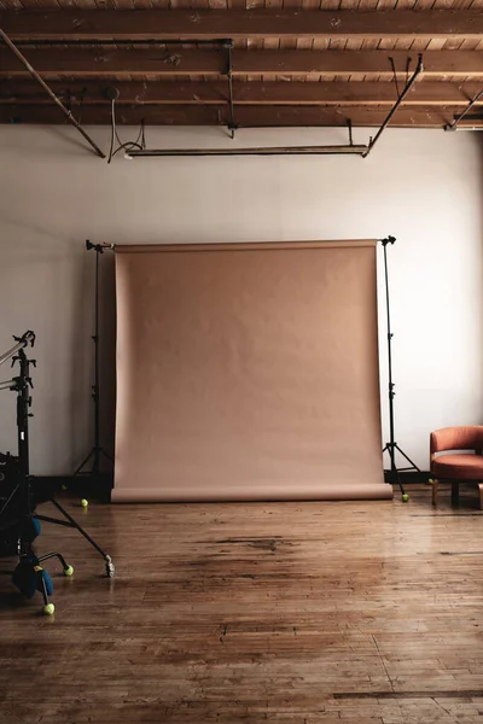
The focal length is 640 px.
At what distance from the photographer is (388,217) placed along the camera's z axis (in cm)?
652

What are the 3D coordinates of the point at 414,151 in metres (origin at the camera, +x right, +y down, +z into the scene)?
(1.78, -2.16, 6.53)

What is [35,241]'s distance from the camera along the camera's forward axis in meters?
6.50

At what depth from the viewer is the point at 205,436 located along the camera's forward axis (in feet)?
20.1

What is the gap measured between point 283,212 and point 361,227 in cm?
82

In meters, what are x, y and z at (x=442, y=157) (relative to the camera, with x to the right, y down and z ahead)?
(2.06, -2.10, 6.53)

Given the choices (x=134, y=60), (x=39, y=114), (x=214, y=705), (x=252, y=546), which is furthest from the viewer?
(x=39, y=114)

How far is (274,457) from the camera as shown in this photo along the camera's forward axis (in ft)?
20.0

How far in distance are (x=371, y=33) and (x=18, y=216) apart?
382 cm

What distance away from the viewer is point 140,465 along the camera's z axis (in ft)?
20.0

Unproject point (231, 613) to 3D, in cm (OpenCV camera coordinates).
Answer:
(-5, 133, 335)

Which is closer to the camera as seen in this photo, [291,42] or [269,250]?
[291,42]

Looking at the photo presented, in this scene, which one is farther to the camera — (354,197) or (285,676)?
(354,197)

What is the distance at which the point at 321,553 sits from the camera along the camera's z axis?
430cm

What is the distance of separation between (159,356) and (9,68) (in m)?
2.82

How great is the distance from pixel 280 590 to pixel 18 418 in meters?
1.80

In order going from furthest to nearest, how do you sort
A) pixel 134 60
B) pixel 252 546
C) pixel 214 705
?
pixel 134 60
pixel 252 546
pixel 214 705

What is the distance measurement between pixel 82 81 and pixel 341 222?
284cm

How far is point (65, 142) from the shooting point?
21.3 ft

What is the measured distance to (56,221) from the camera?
6500 millimetres

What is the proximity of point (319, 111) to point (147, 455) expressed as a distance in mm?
3855

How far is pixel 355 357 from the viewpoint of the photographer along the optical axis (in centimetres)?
620

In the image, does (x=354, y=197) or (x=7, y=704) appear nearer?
(x=7, y=704)
